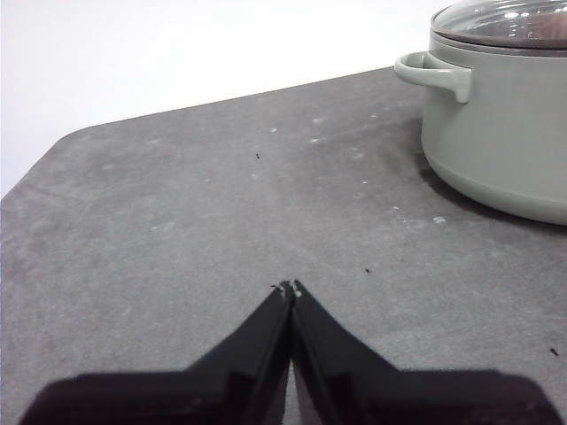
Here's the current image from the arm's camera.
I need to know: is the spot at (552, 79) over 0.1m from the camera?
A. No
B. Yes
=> B
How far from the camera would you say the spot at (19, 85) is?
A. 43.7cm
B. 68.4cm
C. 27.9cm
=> B
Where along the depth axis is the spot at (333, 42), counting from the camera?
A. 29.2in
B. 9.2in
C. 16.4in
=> A
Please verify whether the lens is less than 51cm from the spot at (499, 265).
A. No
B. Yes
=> B
